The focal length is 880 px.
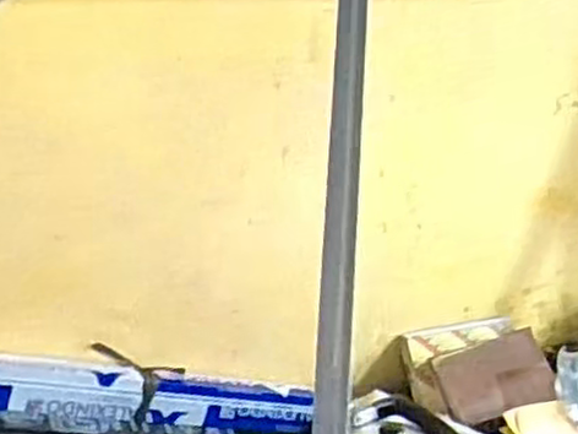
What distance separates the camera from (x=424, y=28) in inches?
52.06

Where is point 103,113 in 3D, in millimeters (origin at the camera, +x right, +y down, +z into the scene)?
(-244, -137, 1168)

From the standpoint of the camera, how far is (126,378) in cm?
127.1

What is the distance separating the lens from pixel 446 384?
4.728 ft

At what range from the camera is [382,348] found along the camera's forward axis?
4.879 ft

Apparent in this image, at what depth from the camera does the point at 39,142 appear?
45.55 inches

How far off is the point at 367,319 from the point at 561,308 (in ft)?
1.229

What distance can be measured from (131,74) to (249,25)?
0.169 metres

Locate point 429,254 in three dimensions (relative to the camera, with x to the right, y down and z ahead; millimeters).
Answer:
(235, 62, 1472)

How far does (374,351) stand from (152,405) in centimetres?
40.6

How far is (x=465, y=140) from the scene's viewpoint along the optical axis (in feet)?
4.690

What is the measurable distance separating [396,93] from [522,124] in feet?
0.780

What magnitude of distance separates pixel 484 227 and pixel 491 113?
198 mm

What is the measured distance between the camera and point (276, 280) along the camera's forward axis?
133.1 centimetres

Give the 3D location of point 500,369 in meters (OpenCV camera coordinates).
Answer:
(0.348, 0.251, 1.447)

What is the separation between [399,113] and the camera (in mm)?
1371

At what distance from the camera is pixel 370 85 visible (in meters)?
1.346
